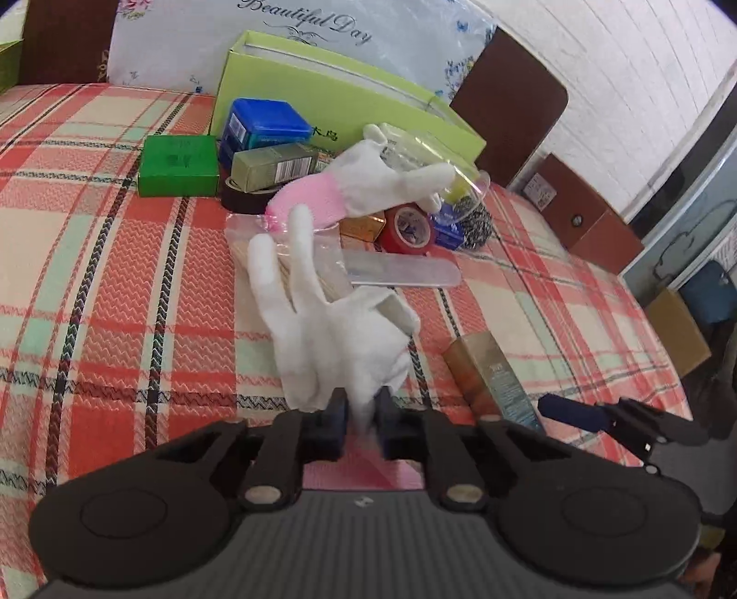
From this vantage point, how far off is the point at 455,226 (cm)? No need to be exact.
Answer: 34
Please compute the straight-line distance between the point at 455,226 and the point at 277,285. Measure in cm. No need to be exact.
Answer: 24
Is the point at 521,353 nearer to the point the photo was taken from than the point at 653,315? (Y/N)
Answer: Y.
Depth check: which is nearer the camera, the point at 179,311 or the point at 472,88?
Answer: point at 179,311
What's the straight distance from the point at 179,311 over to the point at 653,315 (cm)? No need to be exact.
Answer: 178
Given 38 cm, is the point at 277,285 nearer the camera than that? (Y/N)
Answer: Y.
